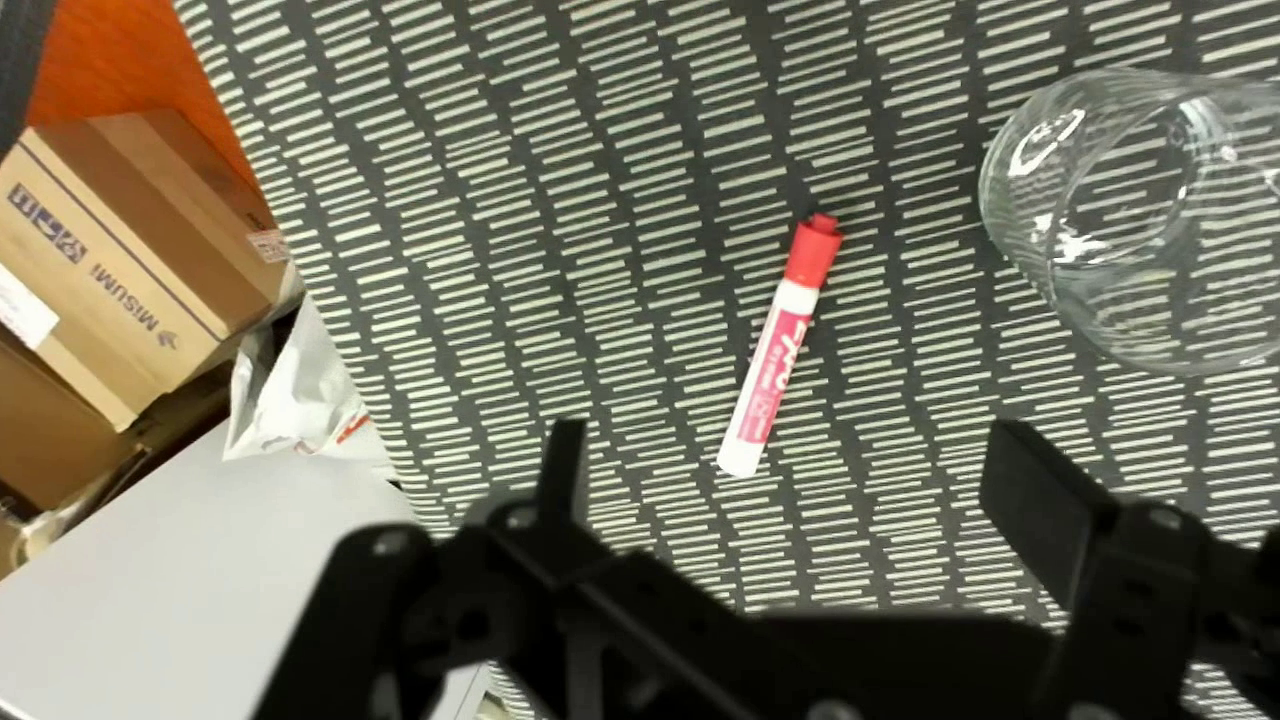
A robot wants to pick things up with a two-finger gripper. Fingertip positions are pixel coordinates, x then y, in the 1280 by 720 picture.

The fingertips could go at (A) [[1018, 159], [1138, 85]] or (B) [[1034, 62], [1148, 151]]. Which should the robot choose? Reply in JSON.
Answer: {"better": "B", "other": "too_narrow"}

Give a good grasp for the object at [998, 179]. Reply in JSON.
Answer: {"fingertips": [[1015, 85], [1135, 162]]}

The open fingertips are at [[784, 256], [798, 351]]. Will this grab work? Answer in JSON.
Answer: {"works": false, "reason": "too_narrow"}

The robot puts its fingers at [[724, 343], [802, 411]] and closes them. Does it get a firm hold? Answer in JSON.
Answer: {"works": true}

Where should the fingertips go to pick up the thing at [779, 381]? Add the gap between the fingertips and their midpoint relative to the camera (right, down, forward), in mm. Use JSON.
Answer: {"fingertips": [[729, 344], [815, 368]], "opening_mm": 39, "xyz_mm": [56, -2, 322]}

